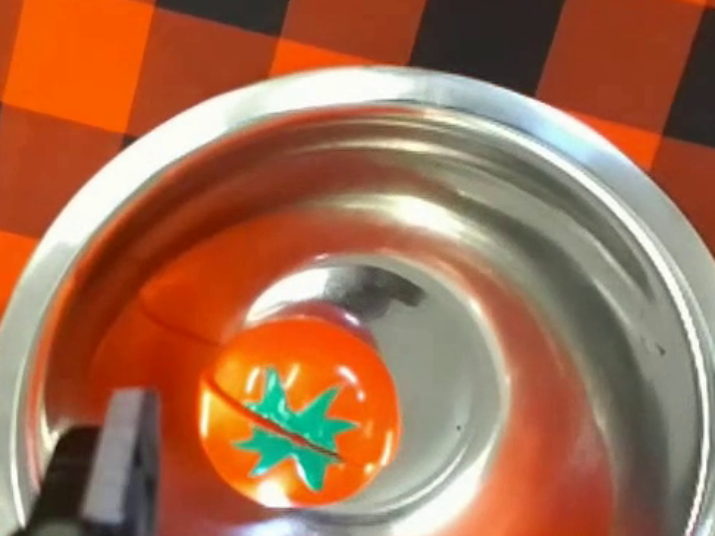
Check: point (683, 275) nearer than 20 centimeters to camera? Reply YES or NO.
NO

Find the depth of point (131, 532). In cm, please. Leave out the unit.
12.1

what depth is point (495, 378) at
In cm, please. Leave out the unit.
34.2

Depth of point (564, 38) from the viewer? In cm, please. Leave out the unit.
33.7

What's the camera's distance to point (464, 445)? In cm, please. Leave out the unit.
34.6

